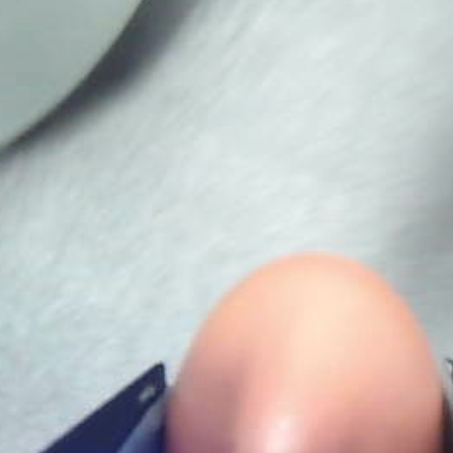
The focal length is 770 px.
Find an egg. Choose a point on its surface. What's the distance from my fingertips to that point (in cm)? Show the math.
Where the fingertips would meet: pixel (303, 383), depth ≈ 13.4 cm
Egg: pixel (302, 426), depth ≈ 10.8 cm
Ahead = object depth - fingertip depth = 10.8 - 13.4 = -2.6 cm
Right of the fingertips ≈ 0.0 cm
Down from the fingertips ≈ 0.1 cm
Total distance = √(ahead² + right² + down²) = √((-2.6)² + 0.0² + 0.1²) = 2.6 cm
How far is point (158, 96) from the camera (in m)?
0.27
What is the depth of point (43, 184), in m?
0.26
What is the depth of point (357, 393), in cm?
11.2
